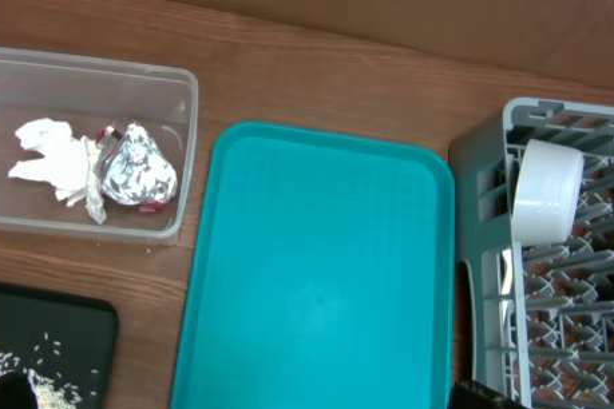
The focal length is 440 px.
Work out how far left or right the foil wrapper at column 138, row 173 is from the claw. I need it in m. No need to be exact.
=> left by 0.12 m
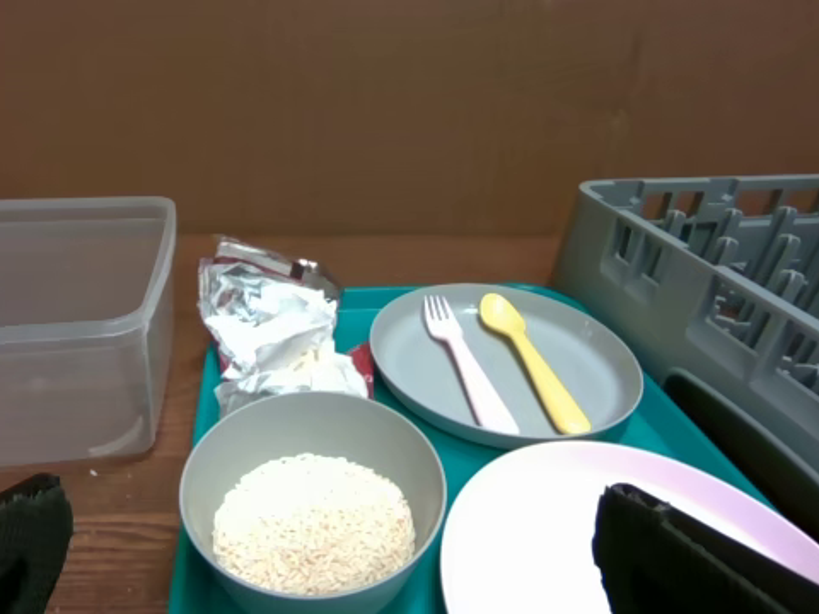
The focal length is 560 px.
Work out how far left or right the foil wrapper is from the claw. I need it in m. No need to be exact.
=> left by 0.05 m
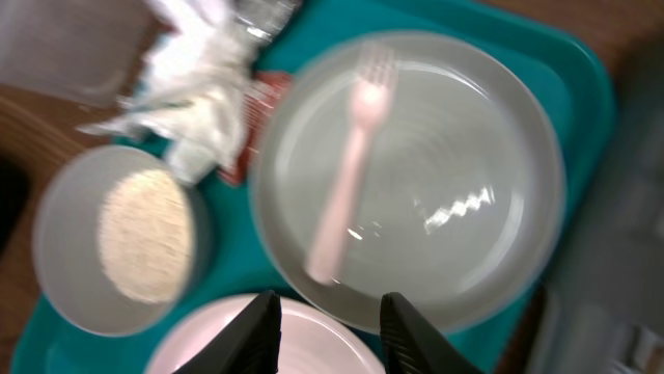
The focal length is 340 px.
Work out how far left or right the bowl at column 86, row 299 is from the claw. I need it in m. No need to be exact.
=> left by 0.17 m
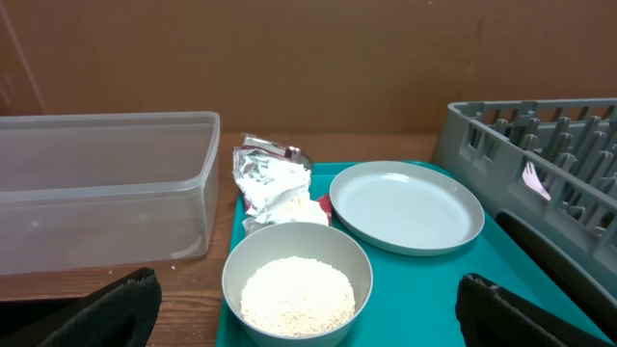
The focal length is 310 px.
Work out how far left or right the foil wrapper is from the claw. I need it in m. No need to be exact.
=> left by 0.05 m
